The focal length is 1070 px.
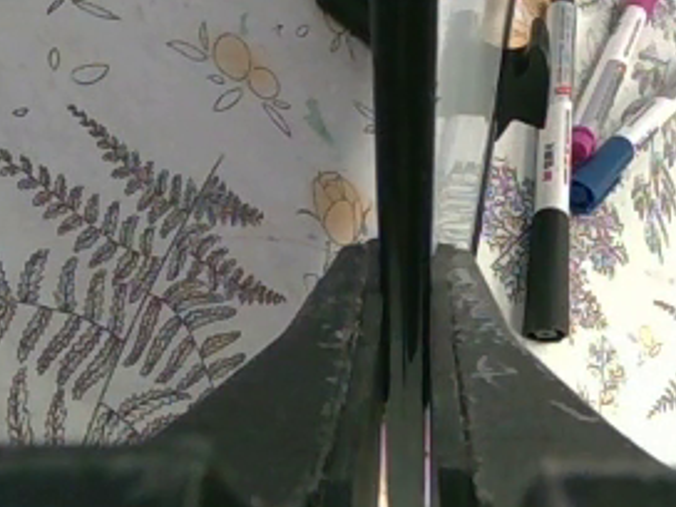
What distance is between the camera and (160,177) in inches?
8.85

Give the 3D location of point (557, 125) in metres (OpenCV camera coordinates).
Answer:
(0.068, -0.040, 0.324)

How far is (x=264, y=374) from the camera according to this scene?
98mm

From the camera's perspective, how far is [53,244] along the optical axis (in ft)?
0.67

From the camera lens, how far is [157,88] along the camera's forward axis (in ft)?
0.77

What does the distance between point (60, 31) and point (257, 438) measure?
16.0 cm

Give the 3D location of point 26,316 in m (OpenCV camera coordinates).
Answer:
(-0.054, 0.011, 0.194)

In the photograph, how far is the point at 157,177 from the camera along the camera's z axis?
0.735 feet

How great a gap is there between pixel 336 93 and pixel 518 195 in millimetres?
70

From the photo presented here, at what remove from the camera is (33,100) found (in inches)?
8.31

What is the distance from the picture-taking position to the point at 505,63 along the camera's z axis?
0.33 metres

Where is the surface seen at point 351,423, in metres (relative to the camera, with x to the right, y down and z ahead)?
(0.001, 0.013, 0.087)

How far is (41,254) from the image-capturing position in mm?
200

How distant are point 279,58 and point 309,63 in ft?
0.03

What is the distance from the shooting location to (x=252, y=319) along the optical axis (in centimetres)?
22.8
